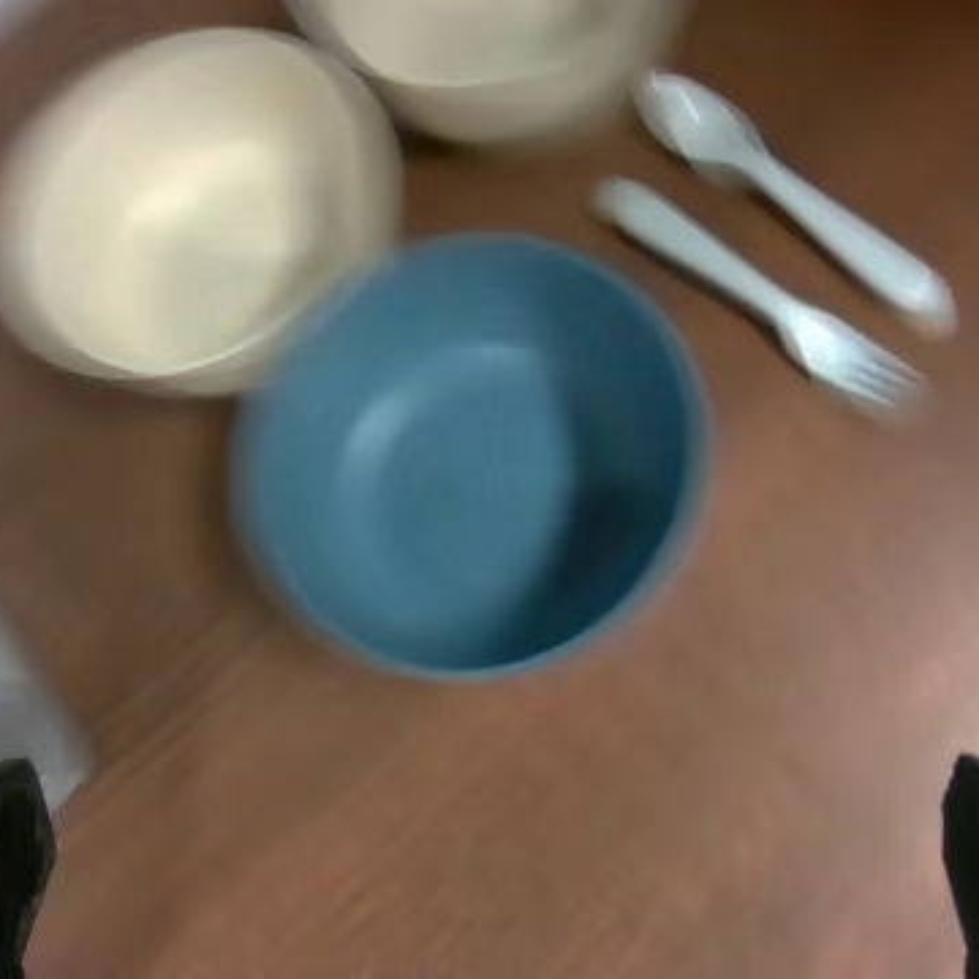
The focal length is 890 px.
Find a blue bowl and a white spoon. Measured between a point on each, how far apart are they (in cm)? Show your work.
Blue bowl: pixel (471, 447), depth ≈ 37.2 cm
White spoon: pixel (702, 126), depth ≈ 39.0 cm
Offset in the image plane ≈ 17.6 cm
Depth offset = 39.0 - 37.2 = 1.8 cm
Straight-line distance = sqrt(offset in the image plane^2 + depth offset^2) = sqrt(17.6^2 + 1.8^2) = 17.7 cm
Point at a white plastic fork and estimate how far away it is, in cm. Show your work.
Location: (847, 363)
Edge pixels: (595, 191), (910, 406)
Size in the image = sqrt((910 - 595)^2 + (406 - 191)^2) = 381 px
Actual size ≈ 16.2 cm
Depth = focal length * actual size / size in the image = 890 * 16.2 / 381 = 37.8 cm
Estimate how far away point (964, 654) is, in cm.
32.1
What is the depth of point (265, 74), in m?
0.39
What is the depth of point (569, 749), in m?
0.34
